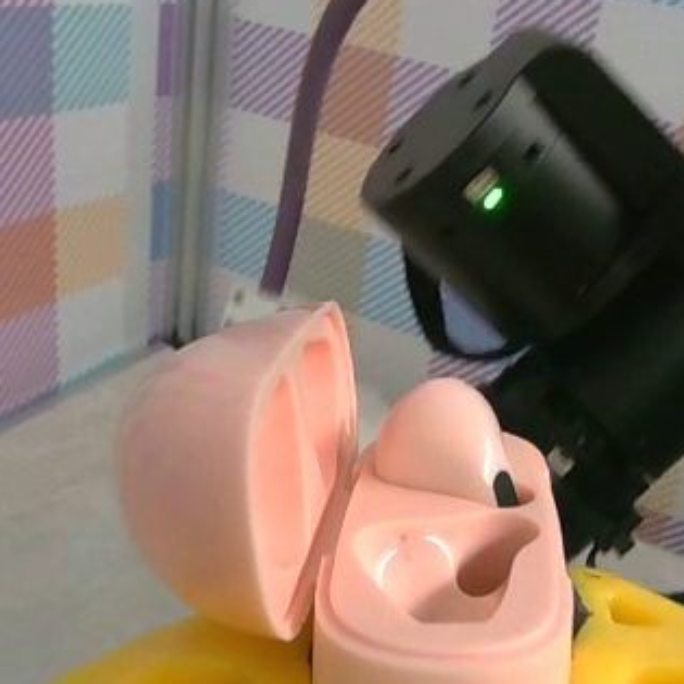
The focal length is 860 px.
Operator: Please state which is bigger in real life, the pink earbud or the lid.
Robot: the lid
Operator: Seen in the photo, is the lid positioned left or right of the pink earbud?
Robot: left
Operator: With the pink charging case at (255, 507) as the reference, is the pink earbud to its left or right in the image?
Robot: right
